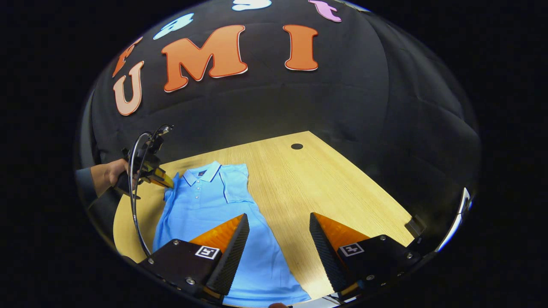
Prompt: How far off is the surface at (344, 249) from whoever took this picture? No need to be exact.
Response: Estimated at 6 cm.

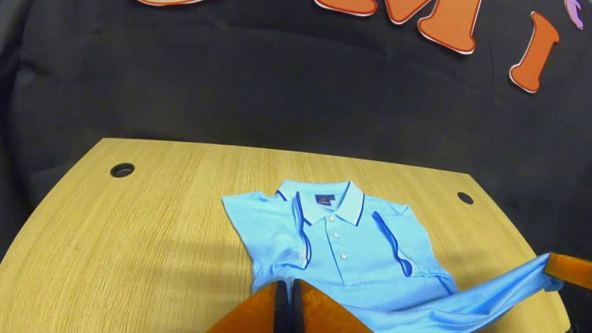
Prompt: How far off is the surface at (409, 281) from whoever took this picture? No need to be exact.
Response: Estimated at 34 cm.

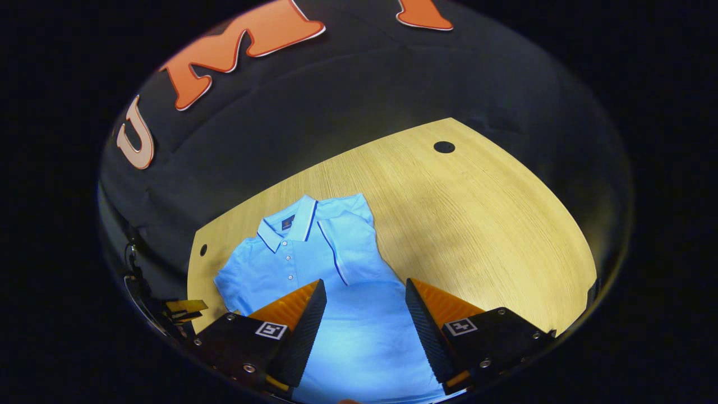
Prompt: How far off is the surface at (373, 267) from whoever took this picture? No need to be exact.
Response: Estimated at 25 cm.

